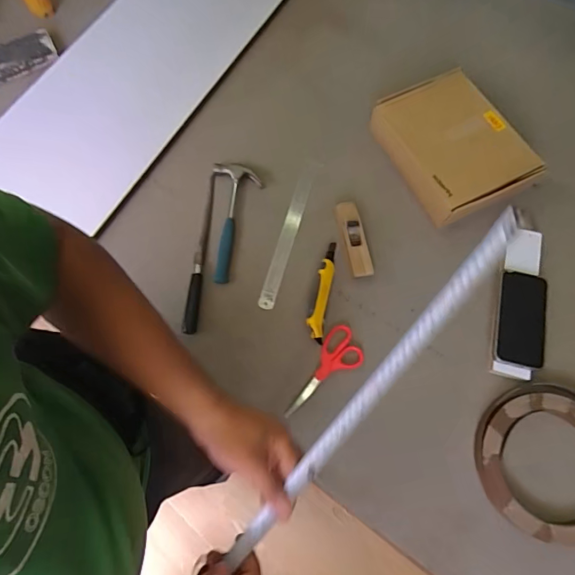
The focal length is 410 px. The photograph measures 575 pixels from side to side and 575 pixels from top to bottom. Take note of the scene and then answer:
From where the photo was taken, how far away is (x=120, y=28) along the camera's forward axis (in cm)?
104.3

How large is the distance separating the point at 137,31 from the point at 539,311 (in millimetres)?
1136

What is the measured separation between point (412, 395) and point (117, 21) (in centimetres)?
110.8

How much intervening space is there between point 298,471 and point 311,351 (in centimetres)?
35.0

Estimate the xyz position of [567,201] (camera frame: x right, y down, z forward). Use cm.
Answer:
(54.1, -16.8, 83.8)

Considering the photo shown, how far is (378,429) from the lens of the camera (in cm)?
75.6

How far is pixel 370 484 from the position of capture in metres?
0.677

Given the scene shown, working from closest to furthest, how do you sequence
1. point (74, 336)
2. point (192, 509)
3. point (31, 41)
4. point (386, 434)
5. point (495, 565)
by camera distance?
point (74, 336)
point (495, 565)
point (386, 434)
point (31, 41)
point (192, 509)

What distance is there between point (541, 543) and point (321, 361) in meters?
0.405

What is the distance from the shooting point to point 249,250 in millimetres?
779

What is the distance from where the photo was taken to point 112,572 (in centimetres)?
31.2

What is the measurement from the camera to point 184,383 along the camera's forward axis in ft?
1.361

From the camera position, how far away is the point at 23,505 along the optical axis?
22.4 cm

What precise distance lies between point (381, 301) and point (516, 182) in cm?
31.4

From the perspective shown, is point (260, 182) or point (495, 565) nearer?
point (495, 565)

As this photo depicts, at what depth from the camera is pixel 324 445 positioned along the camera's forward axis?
16.01 inches

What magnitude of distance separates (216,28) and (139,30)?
260mm

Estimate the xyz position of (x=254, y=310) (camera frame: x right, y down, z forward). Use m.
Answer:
(-0.063, 0.040, 0.744)

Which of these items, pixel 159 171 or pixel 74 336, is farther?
pixel 159 171

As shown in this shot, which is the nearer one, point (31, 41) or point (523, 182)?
point (523, 182)

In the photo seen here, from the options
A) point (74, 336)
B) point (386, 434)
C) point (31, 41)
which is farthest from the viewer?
point (31, 41)

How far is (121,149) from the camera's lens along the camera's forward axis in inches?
51.92

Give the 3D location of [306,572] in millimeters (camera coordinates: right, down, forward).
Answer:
(46, 760, 1112)
